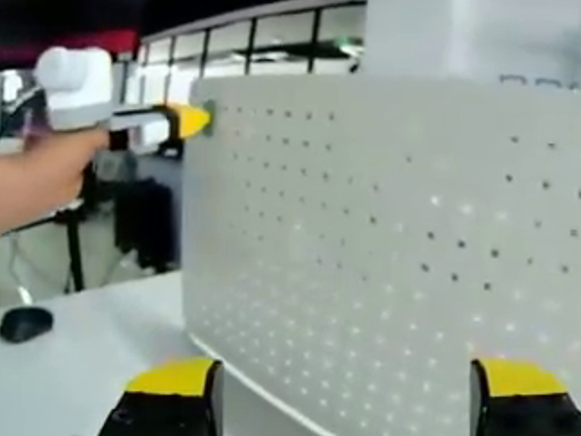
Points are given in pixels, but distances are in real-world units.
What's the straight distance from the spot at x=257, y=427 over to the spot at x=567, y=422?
15.3 inches

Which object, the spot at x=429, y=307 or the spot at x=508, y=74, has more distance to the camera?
the spot at x=508, y=74

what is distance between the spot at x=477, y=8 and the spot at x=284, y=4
96.9 inches

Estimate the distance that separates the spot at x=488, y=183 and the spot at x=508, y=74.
101.7 inches

